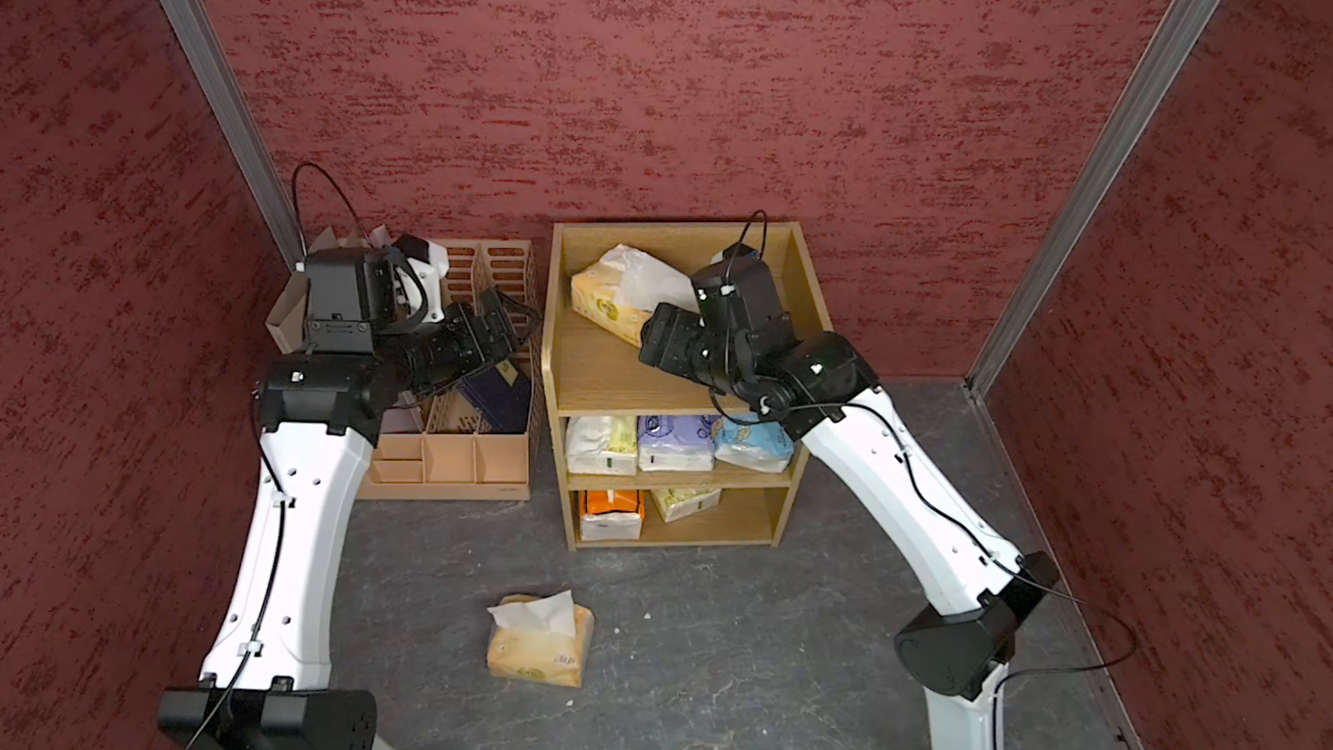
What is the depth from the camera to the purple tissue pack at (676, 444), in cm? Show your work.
Real span ≈ 10.5 cm
Edges: (636, 444), (717, 444)
Apparent span = 717 - 636 = 81 px
Focal length ≈ 650 px
Depth = focal length * real span / apparent span = 650 * 10.5 / 81 = 84.3 cm
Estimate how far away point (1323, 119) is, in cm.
65.0
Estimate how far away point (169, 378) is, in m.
0.782
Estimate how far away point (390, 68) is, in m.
0.843
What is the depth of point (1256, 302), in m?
0.716
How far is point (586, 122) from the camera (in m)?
0.895
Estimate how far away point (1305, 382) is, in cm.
66.3
